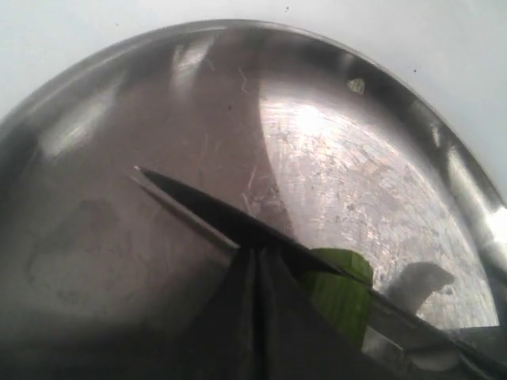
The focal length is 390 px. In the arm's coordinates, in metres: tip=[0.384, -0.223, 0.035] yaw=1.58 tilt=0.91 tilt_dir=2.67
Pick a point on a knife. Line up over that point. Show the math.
Knife: pixel (198, 207)
Where the gripper would land: (229, 284)
Offset right in the image: about -0.015 m
Offset up in the image: about 0.024 m
Image right, in the arm's axes = (cos(yaw), sin(yaw)) = (cos(1.58), sin(1.58)) = (-0.009, 1.000)
Image up, in the arm's axes = (-sin(yaw), cos(yaw)) = (-1.000, -0.009)
Move = offset right * image right + offset up * image up = -0.015 * (-0.009, 1.000) + 0.024 * (-1.000, -0.009) = (-0.024, -0.015) m
Goal = tip + move = (0.384, -0.223) + (-0.024, -0.015) = (0.360, -0.238) m
Length of the move = sqrt((-0.024)^2 + (-0.015)^2) = 0.028 m
Already lined up (within 0.02 m)? 0.028 >= 0.02, so no
